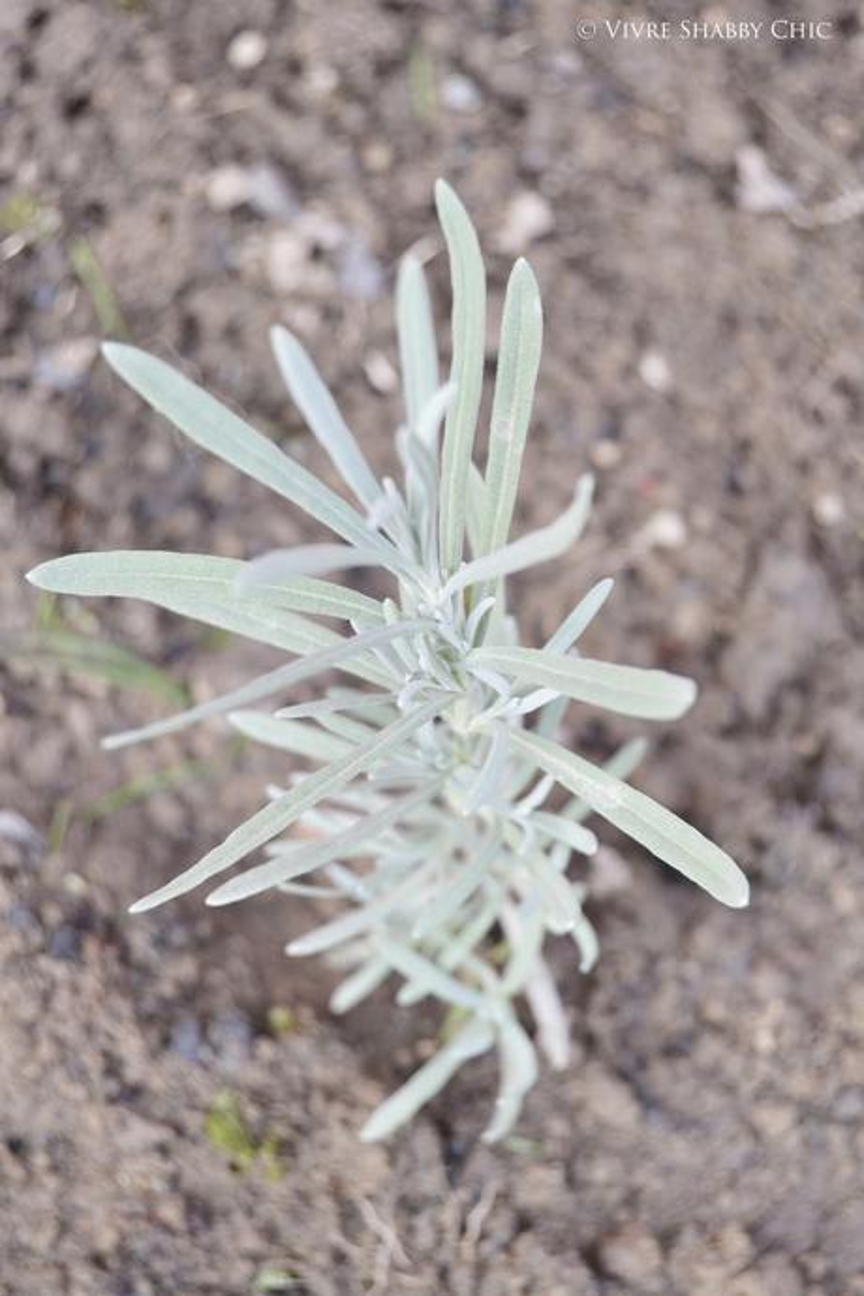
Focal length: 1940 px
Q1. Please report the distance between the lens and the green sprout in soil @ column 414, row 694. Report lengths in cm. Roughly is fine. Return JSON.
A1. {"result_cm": 24}

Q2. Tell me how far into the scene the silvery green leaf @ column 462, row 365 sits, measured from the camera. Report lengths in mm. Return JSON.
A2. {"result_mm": 225}

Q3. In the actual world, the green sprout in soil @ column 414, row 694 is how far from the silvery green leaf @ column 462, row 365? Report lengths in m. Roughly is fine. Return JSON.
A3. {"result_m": 0.04}

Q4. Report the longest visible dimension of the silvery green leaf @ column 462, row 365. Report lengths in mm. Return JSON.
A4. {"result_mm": 45}

